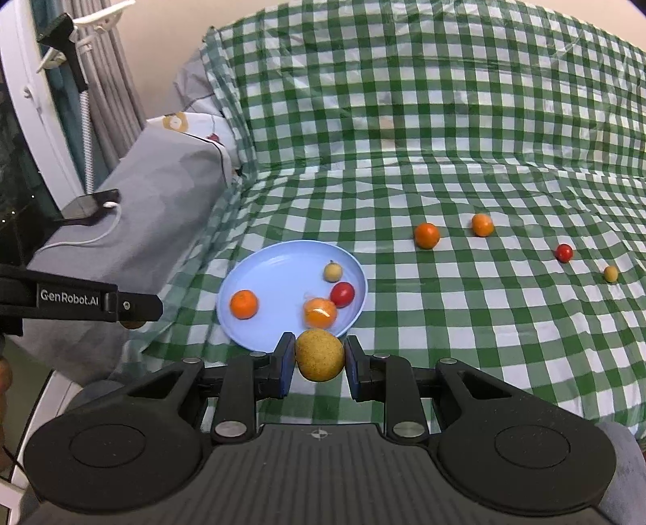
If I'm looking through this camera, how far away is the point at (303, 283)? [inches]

16.3 in

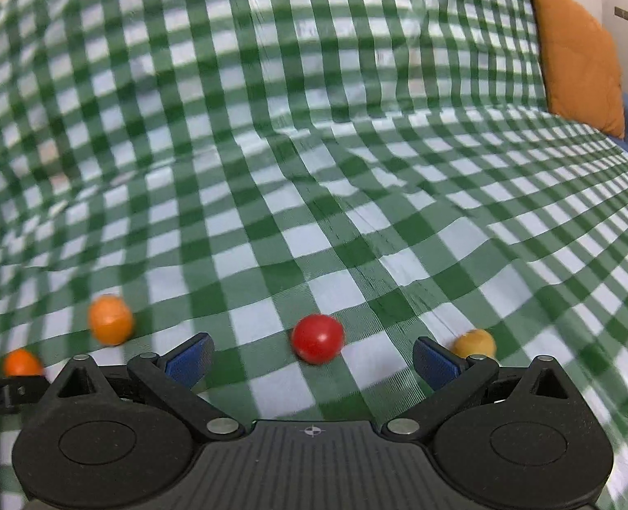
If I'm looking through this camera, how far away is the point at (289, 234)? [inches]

10.0 in

